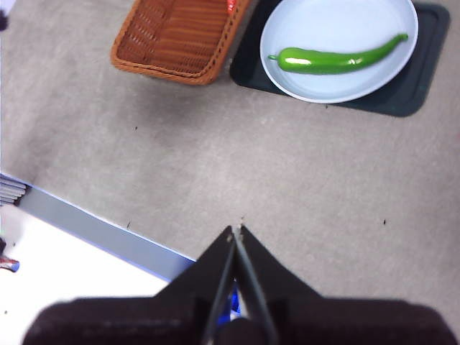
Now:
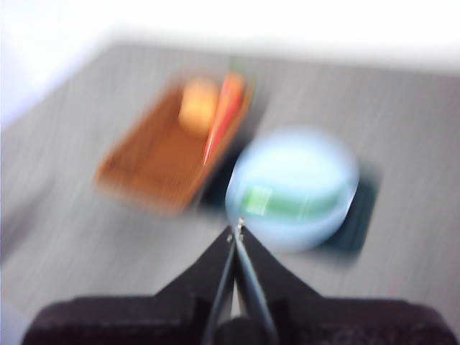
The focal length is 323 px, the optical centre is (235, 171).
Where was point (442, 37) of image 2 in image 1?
out of view
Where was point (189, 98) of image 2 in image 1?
out of view
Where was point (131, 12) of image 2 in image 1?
out of view
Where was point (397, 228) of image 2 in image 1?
out of view
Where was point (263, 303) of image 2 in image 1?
on the gripper
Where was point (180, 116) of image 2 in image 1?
out of view
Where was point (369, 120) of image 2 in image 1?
out of view
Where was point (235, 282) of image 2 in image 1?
on the gripper
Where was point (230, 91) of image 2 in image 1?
out of view
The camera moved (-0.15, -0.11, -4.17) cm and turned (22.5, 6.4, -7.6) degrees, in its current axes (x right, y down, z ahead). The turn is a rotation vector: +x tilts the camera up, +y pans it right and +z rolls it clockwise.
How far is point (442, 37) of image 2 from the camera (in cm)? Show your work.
Match in image 1: out of view, so can't triangulate
Estimated depth ≈ 66.2 cm
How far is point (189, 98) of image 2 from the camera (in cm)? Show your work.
Match in image 1: out of view, so can't triangulate
Estimated depth ≈ 63.3 cm
